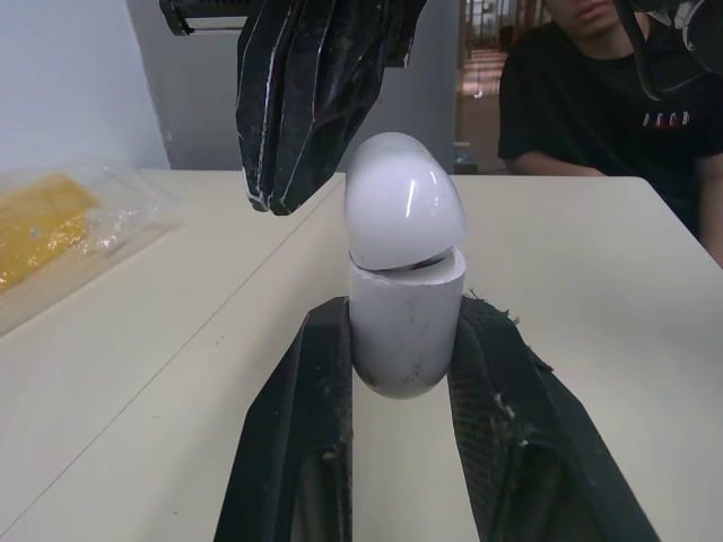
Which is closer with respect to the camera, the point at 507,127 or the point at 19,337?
the point at 19,337

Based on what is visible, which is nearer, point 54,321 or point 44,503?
point 44,503

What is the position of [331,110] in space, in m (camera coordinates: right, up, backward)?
(-0.006, 0.031, -0.085)

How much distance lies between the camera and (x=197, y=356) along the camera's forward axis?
30.5 centimetres

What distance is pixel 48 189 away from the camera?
16.81 inches

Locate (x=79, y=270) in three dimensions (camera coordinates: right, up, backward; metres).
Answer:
(-0.273, 0.002, -0.423)

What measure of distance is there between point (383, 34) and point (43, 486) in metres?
0.26

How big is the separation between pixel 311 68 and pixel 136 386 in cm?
26.5

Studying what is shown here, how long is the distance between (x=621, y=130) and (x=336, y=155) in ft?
3.06

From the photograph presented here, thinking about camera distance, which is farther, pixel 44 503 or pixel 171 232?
pixel 171 232

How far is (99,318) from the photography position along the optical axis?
0.36 meters

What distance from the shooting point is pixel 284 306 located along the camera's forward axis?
351 millimetres

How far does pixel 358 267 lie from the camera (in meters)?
0.08

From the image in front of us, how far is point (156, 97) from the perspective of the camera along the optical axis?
75.2 centimetres

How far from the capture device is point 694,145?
32.44 inches

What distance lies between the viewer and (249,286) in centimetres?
38.6

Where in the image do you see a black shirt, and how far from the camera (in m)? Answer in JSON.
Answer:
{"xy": [599, 79], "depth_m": 0.826}

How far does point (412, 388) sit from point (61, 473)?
235 mm
